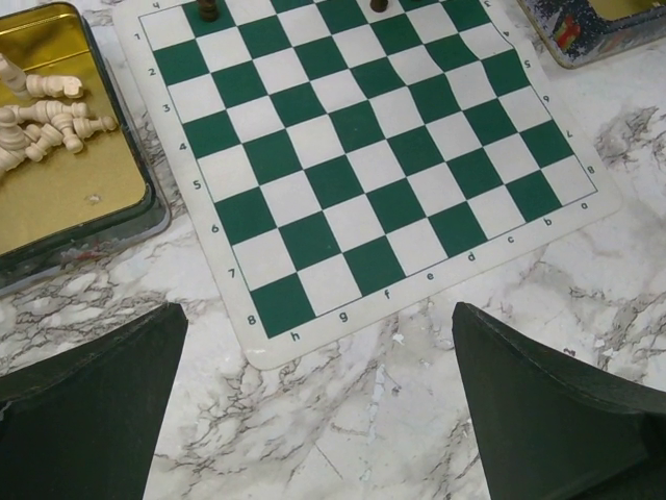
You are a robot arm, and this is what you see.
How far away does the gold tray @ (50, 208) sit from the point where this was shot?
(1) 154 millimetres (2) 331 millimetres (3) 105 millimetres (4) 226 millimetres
(2)
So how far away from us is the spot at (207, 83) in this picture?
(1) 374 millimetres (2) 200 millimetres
(1)
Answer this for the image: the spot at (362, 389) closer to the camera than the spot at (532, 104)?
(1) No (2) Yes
(2)
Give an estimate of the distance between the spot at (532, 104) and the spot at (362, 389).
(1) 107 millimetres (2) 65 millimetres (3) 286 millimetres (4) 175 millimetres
(3)
